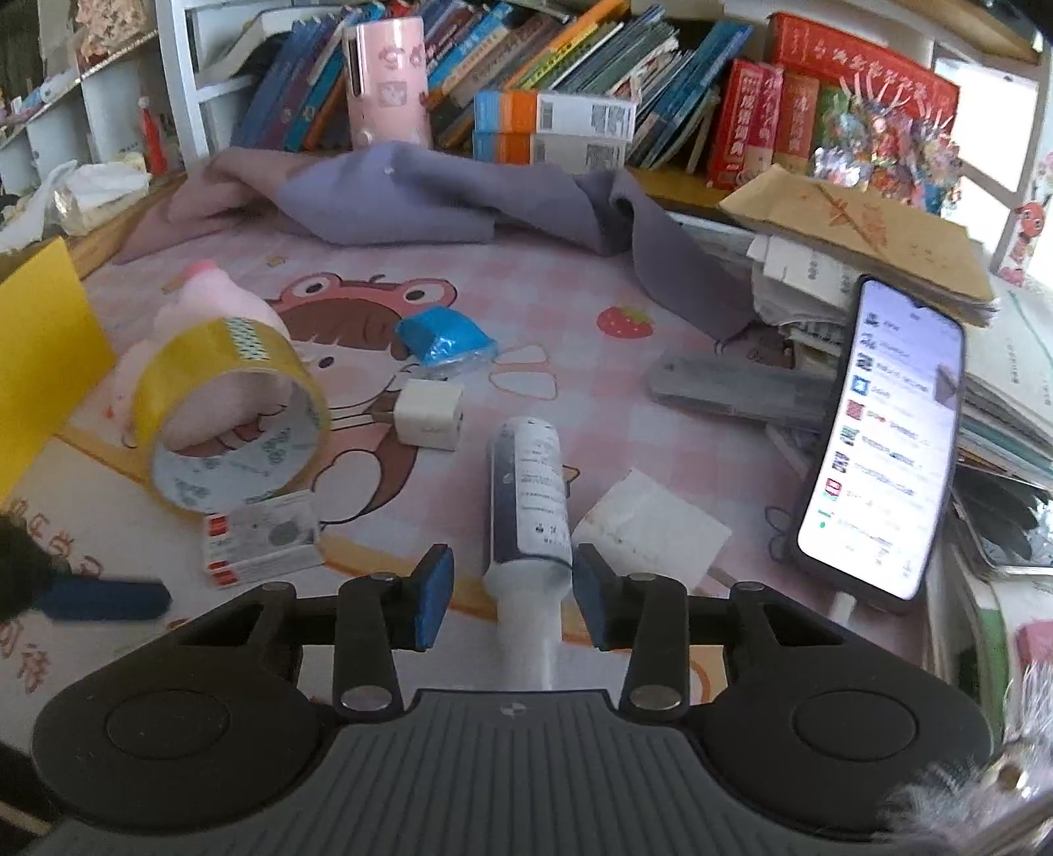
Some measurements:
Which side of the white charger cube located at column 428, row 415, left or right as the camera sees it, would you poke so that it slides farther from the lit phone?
right

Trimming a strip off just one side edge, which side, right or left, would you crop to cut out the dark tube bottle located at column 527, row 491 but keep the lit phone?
left

